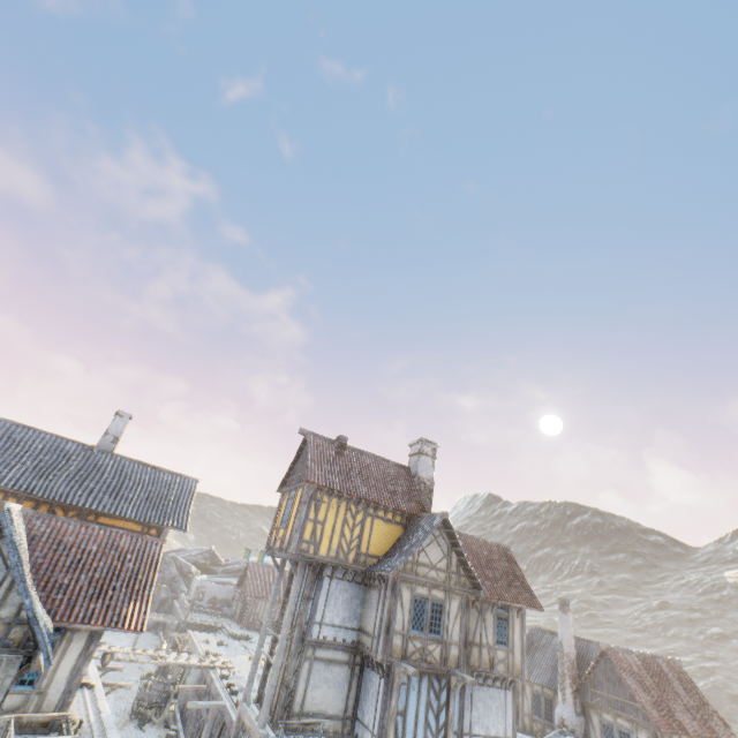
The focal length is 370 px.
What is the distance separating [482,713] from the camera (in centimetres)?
1694

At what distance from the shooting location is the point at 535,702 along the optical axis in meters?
24.6

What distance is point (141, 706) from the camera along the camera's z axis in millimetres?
24219

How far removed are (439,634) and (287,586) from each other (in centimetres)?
763

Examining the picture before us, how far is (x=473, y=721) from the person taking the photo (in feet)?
54.6

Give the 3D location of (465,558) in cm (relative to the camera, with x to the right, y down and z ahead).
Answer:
(445, 877, 1706)

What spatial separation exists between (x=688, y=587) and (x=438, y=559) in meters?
95.9

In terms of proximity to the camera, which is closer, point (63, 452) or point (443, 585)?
point (443, 585)

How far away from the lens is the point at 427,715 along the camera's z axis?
14539 mm

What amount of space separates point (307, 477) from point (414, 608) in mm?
7186

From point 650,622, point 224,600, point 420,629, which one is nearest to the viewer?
point 420,629

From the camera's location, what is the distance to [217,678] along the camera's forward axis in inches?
854

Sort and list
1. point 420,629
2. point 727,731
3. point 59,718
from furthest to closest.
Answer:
point 727,731 > point 420,629 > point 59,718

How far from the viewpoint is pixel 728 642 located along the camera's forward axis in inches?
2243

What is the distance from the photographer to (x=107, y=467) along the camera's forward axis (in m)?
20.2

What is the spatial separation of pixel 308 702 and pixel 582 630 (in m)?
74.1

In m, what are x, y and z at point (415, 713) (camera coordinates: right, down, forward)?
(1.83, 13.47, 14.44)

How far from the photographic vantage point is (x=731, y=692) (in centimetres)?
4453

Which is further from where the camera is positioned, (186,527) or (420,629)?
(186,527)

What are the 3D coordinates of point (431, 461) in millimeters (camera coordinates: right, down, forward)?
(3869, 5715, 22719)

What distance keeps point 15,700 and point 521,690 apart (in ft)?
93.4

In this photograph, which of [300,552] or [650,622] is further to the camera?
[650,622]

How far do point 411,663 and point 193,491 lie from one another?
1530cm
